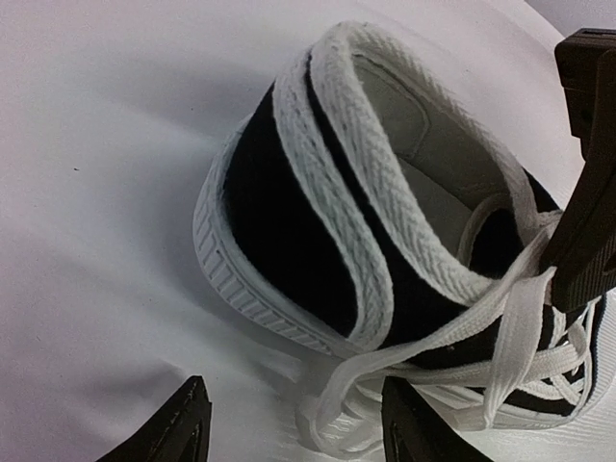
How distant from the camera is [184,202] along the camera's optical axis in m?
0.127

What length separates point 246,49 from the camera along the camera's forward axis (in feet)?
0.531

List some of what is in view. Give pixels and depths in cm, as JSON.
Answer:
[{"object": "black canvas sneaker", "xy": [289, 241], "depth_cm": 7.0}]

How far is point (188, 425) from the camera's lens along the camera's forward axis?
2.84 inches

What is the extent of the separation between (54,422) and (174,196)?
0.105 m

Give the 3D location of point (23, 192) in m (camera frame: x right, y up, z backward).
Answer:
(-0.121, 0.015, -0.108)

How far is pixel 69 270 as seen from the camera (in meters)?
0.105

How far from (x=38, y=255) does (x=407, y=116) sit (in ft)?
0.466

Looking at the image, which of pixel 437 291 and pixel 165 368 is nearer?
pixel 437 291

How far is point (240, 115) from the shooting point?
146 millimetres

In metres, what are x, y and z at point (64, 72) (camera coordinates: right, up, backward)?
(-0.125, 0.081, -0.130)

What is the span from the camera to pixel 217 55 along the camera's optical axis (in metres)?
0.156

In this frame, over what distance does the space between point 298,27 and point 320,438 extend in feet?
0.713

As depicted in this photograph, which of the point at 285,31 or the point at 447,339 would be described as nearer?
the point at 447,339

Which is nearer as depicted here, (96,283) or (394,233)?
(394,233)

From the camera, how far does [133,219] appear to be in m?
0.119

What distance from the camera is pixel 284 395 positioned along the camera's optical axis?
112 mm

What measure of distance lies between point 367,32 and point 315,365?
111 millimetres
